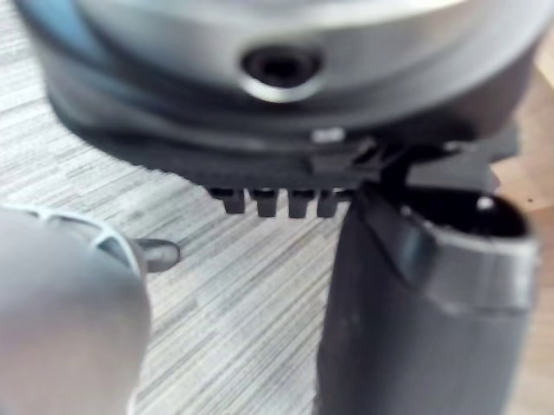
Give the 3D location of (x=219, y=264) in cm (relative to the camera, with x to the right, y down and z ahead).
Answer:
(-15.3, 8.5, 55.7)

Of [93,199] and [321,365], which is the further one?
[93,199]

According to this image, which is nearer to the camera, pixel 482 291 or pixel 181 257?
pixel 482 291

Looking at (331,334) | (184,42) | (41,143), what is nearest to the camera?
(184,42)

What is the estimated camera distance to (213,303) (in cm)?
53.5

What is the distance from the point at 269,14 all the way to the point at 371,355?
63mm

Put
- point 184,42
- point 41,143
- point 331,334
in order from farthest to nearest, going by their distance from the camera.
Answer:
point 41,143
point 331,334
point 184,42

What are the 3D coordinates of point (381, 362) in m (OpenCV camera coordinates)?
(0.018, 0.027, 0.051)

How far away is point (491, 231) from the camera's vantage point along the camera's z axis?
47mm

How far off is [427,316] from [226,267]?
0.545m

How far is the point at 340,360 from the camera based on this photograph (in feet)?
0.206

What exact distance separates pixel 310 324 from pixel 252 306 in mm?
143

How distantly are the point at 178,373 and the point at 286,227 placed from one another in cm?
36.9

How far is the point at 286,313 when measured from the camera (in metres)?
0.578

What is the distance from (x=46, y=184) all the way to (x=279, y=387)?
617 millimetres

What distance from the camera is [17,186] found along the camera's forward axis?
0.473m

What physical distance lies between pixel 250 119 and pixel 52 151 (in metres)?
0.672

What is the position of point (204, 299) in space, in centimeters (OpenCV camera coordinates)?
(-17.6, 15.5, 53.1)

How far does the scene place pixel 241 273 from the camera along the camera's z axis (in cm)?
56.7

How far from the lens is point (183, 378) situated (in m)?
0.488

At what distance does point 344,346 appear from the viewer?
6.1 cm

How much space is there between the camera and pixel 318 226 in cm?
65.8

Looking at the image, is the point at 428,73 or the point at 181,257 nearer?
the point at 428,73
